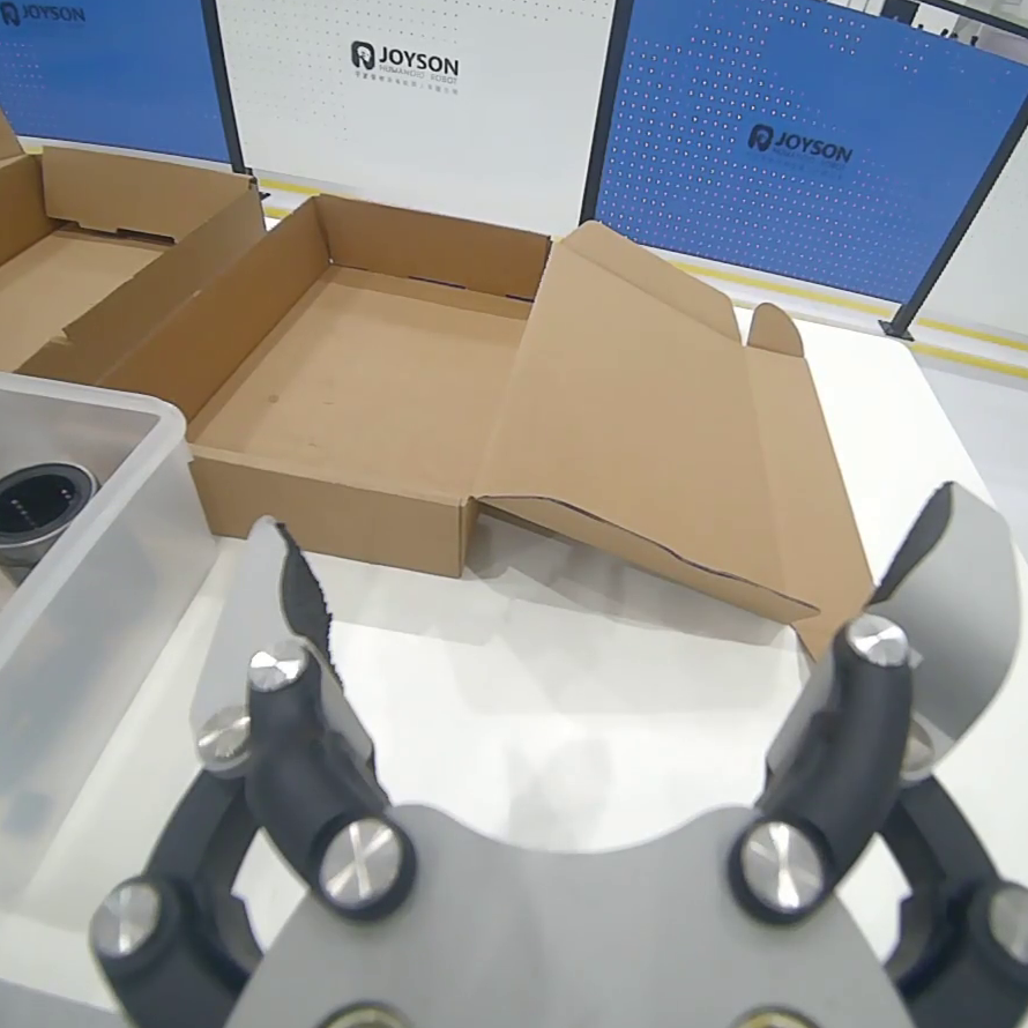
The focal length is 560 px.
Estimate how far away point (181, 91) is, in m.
2.081
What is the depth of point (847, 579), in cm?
36.0
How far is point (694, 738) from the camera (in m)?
0.278
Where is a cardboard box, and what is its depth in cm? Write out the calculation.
Position in the image: (381, 374)
Edge pixels: (157, 327), (835, 465)
Size in the image = √((835 − 157)² + (465 − 327)²) = 692 px
Physical size ≈ 48.2 cm
Depth = focal length × physical size / size in the image = 560 × 48.2 / 692 = 39.0 cm
